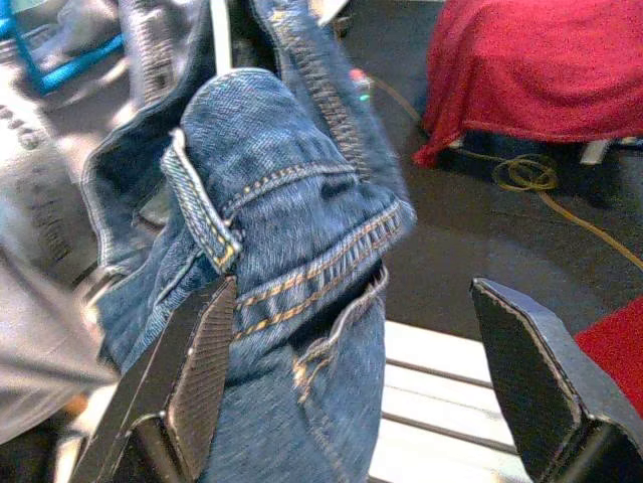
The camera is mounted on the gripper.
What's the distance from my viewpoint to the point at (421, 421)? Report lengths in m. About 0.870 m.
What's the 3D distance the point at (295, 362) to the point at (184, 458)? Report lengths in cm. About 4.8 cm.
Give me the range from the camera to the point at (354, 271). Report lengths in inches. About 5.0 in.
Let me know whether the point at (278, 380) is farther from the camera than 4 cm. Yes.
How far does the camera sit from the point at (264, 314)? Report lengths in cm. About 10.9 cm.
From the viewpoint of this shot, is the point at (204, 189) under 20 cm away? Yes.
